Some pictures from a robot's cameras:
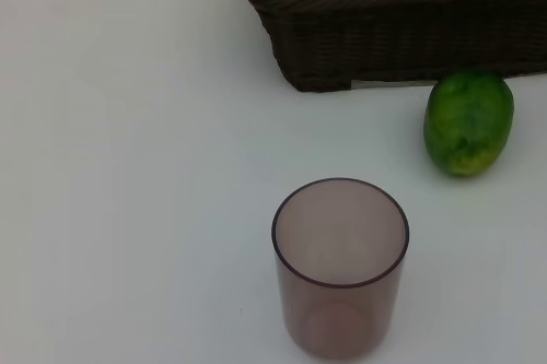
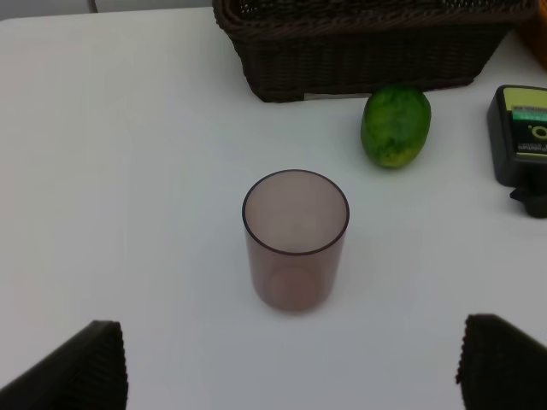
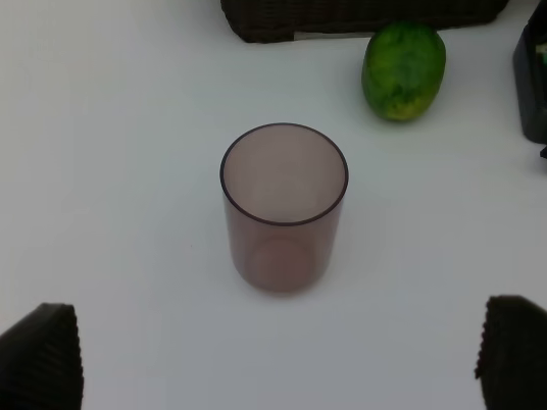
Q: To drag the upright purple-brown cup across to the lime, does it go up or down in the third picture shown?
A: up
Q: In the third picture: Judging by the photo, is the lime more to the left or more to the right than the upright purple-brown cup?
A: right
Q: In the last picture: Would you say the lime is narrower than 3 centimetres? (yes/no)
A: no
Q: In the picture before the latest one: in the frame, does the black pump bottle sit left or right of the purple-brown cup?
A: right
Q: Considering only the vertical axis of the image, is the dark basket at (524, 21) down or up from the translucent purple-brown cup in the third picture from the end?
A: up
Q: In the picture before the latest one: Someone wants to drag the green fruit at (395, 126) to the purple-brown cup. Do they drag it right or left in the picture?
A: left
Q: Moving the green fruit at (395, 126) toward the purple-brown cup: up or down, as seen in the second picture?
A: down
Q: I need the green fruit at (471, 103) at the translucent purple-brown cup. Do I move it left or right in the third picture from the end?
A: left
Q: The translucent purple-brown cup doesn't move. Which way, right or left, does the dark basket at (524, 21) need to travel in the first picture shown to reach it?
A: left
